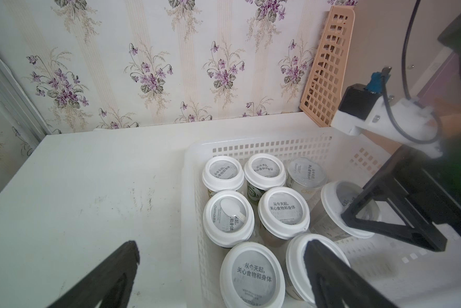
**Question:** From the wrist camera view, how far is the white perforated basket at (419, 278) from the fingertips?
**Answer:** ~13.6 inches

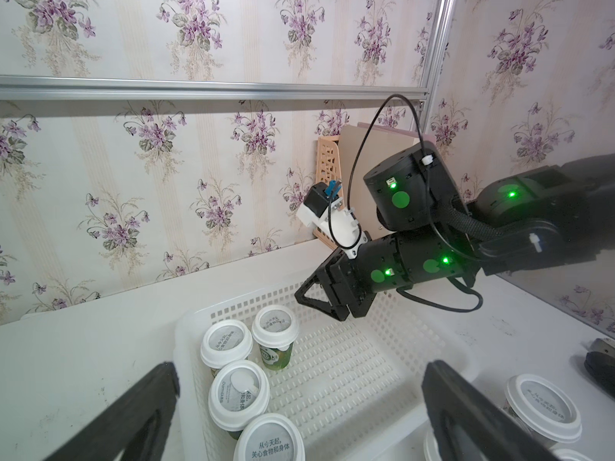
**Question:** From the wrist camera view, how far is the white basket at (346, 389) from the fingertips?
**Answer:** ~13.9 inches

